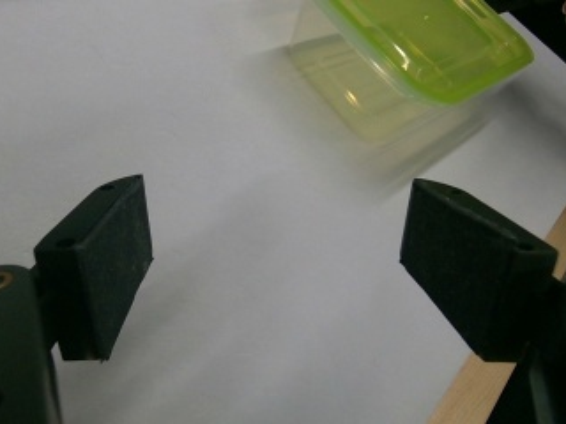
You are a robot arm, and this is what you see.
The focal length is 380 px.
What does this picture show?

A dark two-fingered gripper is open above a white surface, with a clear plastic container with a green lid near the top right.

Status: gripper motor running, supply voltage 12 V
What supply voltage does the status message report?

12 V

So how far away from us is the yellow-green lid @ (414, 53) in this picture?

around 209 mm

Distance from camera to the point at (351, 241) minus distance to the point at (75, 239): what is it?

around 119 mm

what depth is the point at (131, 108) at

around 169 mm

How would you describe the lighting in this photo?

Dim, with soft shadows

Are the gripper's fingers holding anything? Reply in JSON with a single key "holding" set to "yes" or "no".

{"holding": "no"}

